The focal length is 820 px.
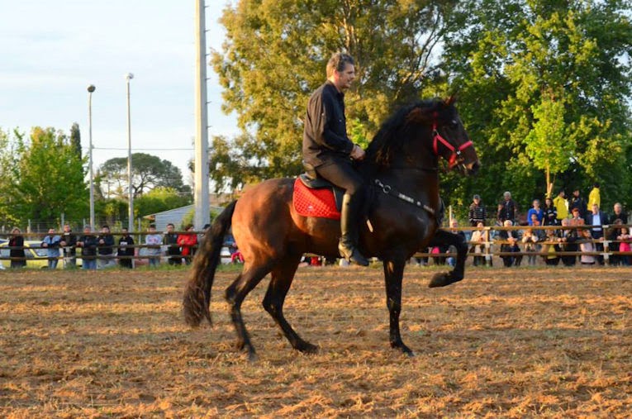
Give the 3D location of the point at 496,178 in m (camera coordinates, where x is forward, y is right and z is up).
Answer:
(40.16, 8.79, 1.53)

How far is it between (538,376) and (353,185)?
2.35 m

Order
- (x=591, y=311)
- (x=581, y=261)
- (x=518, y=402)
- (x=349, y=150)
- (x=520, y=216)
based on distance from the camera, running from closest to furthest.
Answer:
1. (x=518, y=402)
2. (x=349, y=150)
3. (x=591, y=311)
4. (x=581, y=261)
5. (x=520, y=216)

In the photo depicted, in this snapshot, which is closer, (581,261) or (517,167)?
(581,261)

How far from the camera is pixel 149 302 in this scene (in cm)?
1266

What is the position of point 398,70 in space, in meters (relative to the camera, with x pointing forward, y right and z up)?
(38.69, 3.88, 6.53)

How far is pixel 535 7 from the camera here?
38938 mm

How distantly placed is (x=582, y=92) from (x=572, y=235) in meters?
19.7

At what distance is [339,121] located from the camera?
7605 millimetres

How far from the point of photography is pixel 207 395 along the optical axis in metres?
5.71

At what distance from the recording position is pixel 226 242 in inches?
905

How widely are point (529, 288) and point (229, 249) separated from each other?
11.4 m

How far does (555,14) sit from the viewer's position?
121ft

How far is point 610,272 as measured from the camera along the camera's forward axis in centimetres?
1795

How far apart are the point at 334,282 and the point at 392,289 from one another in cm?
870

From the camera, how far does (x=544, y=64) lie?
37.8 meters

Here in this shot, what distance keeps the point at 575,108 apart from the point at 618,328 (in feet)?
101

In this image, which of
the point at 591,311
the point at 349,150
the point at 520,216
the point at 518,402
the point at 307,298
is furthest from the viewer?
the point at 520,216

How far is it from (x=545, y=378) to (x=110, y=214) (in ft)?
221

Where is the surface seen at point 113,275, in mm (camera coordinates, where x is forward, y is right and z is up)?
(19422, -4778, -1560)

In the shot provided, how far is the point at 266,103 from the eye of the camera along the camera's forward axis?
129ft

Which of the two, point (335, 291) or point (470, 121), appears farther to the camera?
point (470, 121)

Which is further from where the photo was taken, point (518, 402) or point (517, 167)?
point (517, 167)
